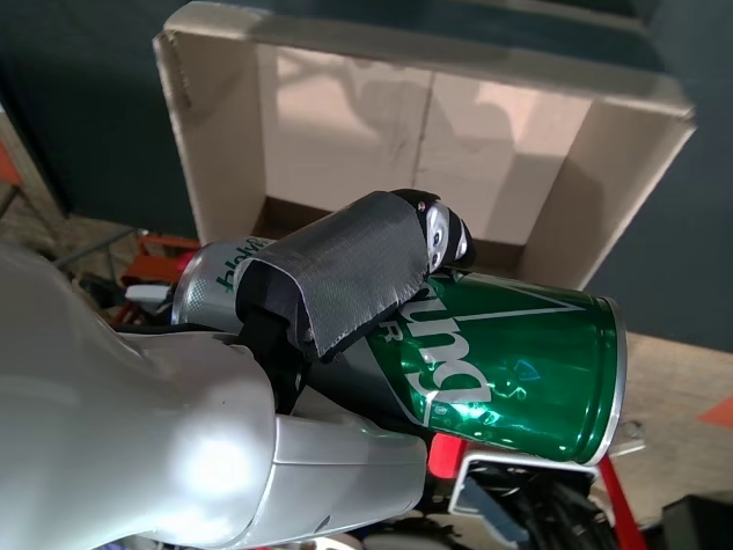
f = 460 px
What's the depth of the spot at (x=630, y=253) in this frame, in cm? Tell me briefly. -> About 35.3 centimeters.
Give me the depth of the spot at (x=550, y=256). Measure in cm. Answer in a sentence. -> I'd say 31.1 centimeters.
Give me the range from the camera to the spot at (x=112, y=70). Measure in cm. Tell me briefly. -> Roughly 30.6 centimeters from the viewpoint.
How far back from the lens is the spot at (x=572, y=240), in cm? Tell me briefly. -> Estimated at 28.0 centimeters.
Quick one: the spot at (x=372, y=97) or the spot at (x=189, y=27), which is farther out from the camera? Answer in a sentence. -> The spot at (x=372, y=97) is deeper.
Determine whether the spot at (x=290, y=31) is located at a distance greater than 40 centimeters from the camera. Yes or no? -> No
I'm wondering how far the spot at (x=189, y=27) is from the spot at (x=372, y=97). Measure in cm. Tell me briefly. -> Close to 12.8 centimeters.
